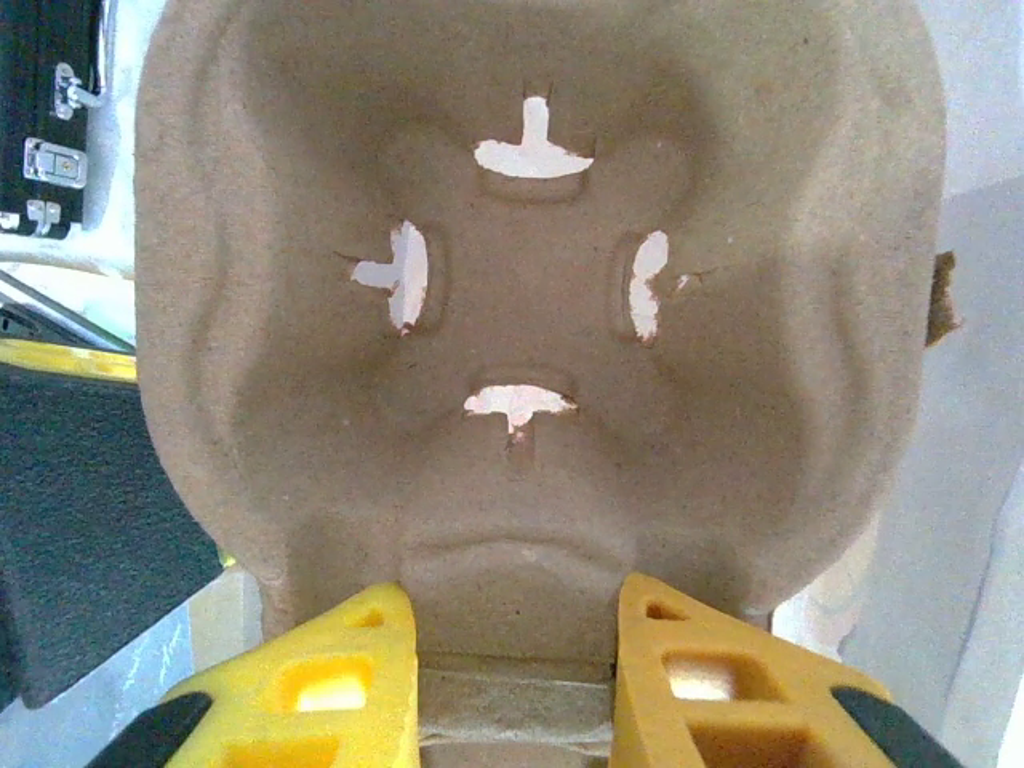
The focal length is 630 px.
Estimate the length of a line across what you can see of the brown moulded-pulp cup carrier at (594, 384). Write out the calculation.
Actual span ≈ 10.5 cm
Edge pixels: (140, 384), (917, 384)
Span in the image = 917 - 140 = 777 px
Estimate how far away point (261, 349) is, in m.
0.093
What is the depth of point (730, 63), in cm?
9.0
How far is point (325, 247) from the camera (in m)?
0.104
